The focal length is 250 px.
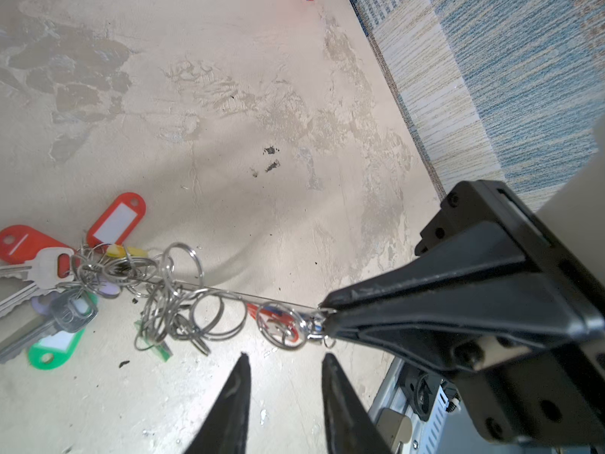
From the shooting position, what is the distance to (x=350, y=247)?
35.3 centimetres

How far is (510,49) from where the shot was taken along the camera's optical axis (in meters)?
0.442

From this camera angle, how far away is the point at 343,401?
0.076 metres

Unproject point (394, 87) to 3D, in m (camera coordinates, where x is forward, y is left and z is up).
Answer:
(0.571, -0.202, 0.291)

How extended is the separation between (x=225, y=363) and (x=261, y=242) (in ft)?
0.355

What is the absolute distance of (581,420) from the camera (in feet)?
0.336

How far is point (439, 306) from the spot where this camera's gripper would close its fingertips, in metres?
0.061

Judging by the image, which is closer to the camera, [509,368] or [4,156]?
[509,368]

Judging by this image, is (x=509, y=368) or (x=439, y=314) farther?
(x=509, y=368)

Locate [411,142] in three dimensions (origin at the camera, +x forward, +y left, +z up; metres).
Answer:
(0.538, -0.225, 0.165)

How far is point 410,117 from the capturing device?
58.5 centimetres

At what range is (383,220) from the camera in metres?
0.417

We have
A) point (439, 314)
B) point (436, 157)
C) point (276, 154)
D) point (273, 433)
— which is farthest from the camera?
point (436, 157)

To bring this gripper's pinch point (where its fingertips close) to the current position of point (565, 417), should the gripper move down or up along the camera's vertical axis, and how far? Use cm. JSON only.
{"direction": "down", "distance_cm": 2.0}

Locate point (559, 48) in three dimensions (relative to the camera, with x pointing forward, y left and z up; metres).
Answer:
(0.411, -0.395, 0.257)

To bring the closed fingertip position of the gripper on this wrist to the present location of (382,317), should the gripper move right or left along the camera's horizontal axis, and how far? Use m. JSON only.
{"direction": "right", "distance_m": 0.037}

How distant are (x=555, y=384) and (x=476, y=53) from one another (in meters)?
0.546

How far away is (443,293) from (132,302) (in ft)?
0.664

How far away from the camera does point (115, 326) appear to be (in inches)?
6.94

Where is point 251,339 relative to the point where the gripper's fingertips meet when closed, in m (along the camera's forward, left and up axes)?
(0.144, 0.042, -0.051)

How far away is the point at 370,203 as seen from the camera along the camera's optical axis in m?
0.401

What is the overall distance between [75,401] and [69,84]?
21.4cm

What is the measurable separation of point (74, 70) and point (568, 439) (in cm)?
34.9

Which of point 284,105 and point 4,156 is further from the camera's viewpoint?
point 284,105

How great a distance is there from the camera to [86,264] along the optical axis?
168 mm

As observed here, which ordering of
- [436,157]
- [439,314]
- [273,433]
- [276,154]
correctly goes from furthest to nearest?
[436,157] → [276,154] → [273,433] → [439,314]
